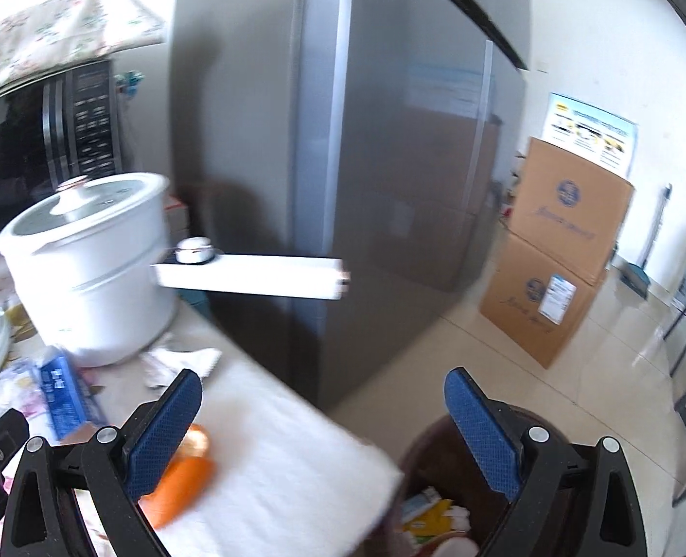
**Question:** camera to the dark bin @ <427, 521> distance pls
[inches]
**Answer:** 14.9 inches

**Question:** Point to a grey fridge, then give the depth in inches.
**Answer:** <374, 166>, 13.3 inches

